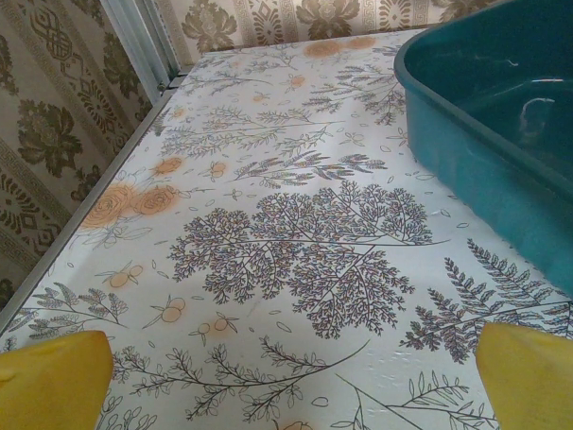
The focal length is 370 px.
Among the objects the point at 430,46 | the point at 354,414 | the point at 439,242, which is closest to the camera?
the point at 354,414

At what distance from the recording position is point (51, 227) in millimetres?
334

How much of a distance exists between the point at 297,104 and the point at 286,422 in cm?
25.0

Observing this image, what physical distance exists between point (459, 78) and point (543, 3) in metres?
0.07

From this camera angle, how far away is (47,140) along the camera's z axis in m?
0.33

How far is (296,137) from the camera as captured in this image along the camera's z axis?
28.8 cm

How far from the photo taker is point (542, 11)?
0.780ft

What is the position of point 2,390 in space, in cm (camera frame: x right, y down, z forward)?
(-5.0, 3.1, 6.4)

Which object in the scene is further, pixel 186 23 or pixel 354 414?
pixel 186 23

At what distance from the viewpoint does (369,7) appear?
387 millimetres

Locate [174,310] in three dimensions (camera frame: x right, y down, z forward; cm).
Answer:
(-6.1, 5.2, 20.1)

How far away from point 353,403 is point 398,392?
0.02 metres

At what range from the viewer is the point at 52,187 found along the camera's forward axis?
0.34m

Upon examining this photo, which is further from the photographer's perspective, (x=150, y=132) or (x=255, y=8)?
(x=255, y=8)

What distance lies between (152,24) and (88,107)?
13.1cm

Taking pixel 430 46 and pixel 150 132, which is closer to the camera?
pixel 430 46

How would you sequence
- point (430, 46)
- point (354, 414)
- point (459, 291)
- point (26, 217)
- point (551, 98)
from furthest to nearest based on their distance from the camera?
point (26, 217), point (551, 98), point (430, 46), point (459, 291), point (354, 414)

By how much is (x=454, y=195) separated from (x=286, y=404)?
0.491 feet

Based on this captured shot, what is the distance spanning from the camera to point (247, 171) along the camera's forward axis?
0.892 ft

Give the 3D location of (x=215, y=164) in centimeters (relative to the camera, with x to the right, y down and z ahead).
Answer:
(-5.5, -3.9, 28.5)

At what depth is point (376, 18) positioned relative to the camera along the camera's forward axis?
1.292 ft

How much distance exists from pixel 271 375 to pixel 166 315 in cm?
6.9

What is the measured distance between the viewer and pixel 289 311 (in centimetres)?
18.8
